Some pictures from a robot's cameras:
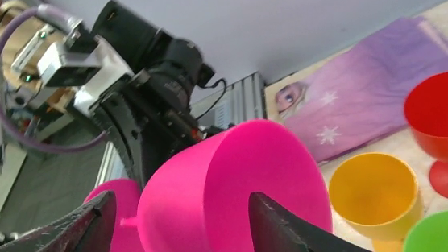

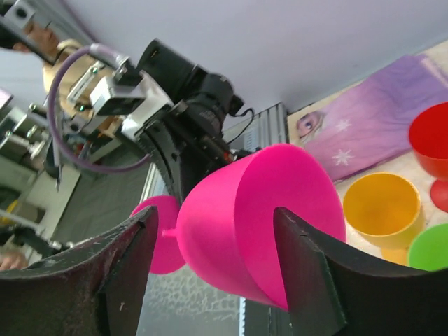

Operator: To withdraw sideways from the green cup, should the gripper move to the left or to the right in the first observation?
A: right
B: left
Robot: B
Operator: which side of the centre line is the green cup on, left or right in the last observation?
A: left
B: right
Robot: B
